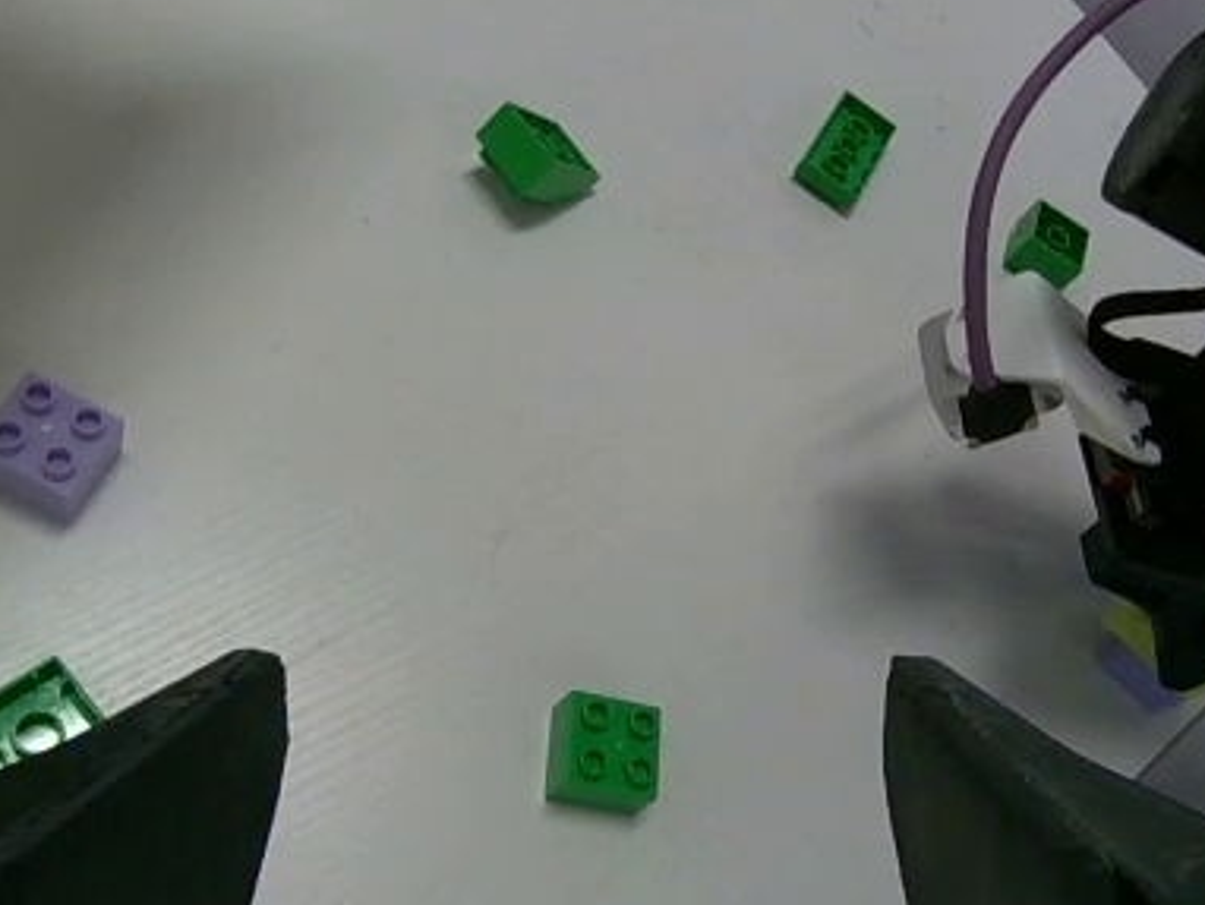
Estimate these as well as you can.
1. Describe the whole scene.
Several green toy building bricks and a light purple one are scattered on a pale, smooth surface, some upright and others tipped over or upside down. Two dark gripper fingers reach in from the bottom corners. At the right is a black and white mechanical device with a purple cable, with a yellow and purple object partly hidden beneath it.
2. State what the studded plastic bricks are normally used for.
Building toy structures
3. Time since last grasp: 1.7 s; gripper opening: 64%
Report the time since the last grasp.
The time since the last grasp is 1.7 s.
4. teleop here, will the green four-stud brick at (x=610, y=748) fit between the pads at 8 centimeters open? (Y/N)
Y
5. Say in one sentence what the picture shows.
The picture shows green and purple toy bricks spread over a whitish surface, with dark gripper fingers at the bottom and a black and white device with a purple cable on the right.
